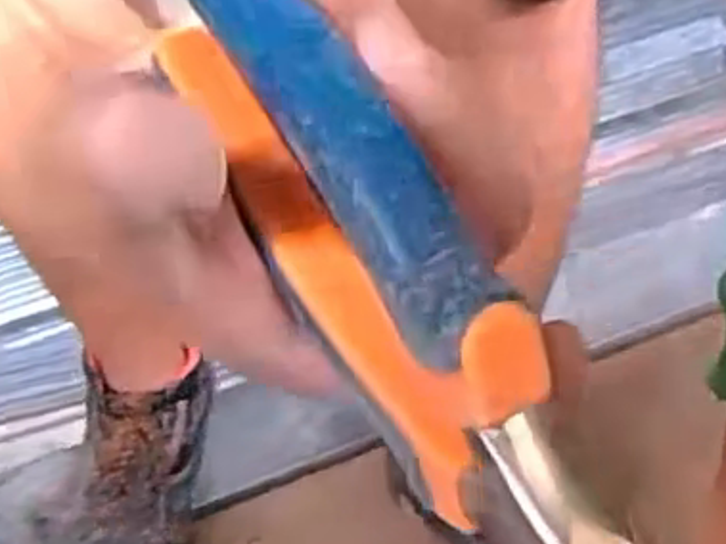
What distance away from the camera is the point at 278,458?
0.927m

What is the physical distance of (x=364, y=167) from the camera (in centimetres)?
19.1

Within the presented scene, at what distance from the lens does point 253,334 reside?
9.72 inches

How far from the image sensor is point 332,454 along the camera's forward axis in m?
0.930

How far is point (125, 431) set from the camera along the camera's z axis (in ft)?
2.616

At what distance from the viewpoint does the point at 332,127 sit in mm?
194

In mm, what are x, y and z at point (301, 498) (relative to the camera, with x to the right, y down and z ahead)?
(-49, 181, 898)

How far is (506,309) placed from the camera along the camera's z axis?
178 millimetres

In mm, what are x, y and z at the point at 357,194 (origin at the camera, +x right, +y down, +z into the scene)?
(-1, -12, 190)

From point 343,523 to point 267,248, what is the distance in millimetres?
669

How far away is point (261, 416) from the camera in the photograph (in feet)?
3.089

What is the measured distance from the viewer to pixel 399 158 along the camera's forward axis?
0.191 m

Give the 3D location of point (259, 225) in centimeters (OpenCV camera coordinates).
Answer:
(-2.2, -0.9, 24.3)
